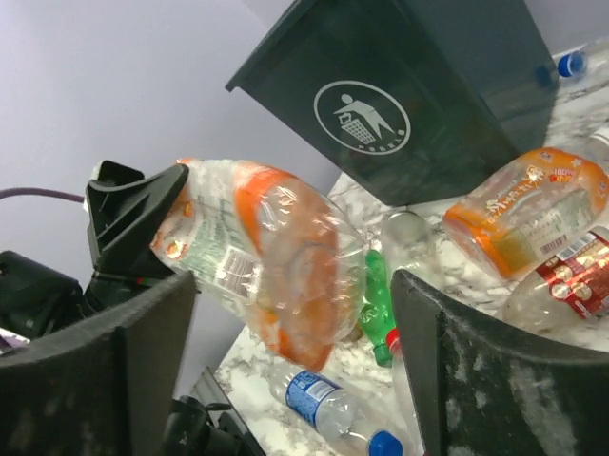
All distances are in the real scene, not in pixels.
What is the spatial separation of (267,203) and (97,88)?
2.405ft

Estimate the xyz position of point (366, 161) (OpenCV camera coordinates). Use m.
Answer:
(0.089, -0.105, 0.559)

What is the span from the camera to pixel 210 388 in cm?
77.1

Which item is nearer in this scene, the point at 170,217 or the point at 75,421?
the point at 75,421

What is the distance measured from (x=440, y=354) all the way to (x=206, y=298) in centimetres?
79.2

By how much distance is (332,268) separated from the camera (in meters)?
0.171

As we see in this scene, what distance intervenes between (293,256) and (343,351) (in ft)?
1.341

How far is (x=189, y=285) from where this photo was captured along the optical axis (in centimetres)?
14.5

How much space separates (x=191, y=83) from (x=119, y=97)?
0.496 ft

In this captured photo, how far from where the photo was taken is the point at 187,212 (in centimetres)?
22.1

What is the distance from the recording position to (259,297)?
0.171 m

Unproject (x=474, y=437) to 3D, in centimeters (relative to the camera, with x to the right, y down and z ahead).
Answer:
(3.5, 4.3, 7.7)

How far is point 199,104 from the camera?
81.5cm

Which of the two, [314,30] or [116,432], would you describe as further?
[314,30]

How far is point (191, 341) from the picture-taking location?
2.695 ft

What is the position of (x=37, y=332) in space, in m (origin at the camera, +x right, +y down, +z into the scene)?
(-0.209, 0.079, 0.285)

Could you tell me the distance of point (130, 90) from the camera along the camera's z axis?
29.60 inches

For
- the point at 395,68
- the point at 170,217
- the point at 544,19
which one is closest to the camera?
the point at 170,217

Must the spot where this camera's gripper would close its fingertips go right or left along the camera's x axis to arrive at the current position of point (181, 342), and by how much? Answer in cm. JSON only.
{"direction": "left", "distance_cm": 4.0}

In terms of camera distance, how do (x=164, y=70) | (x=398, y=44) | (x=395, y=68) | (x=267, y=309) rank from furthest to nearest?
(x=164, y=70), (x=395, y=68), (x=398, y=44), (x=267, y=309)

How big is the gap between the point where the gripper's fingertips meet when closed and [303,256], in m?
0.021

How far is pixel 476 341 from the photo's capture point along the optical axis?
0.252 ft

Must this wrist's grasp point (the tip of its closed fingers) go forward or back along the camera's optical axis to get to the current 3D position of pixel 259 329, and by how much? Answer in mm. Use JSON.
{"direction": "forward", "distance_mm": 26}

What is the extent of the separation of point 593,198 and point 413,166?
0.219m

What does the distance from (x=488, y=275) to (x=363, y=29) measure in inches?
11.90

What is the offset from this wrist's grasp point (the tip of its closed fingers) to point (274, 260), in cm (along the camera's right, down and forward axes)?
(-0.9, -0.6, 1.9)

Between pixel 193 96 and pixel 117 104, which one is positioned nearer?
pixel 117 104
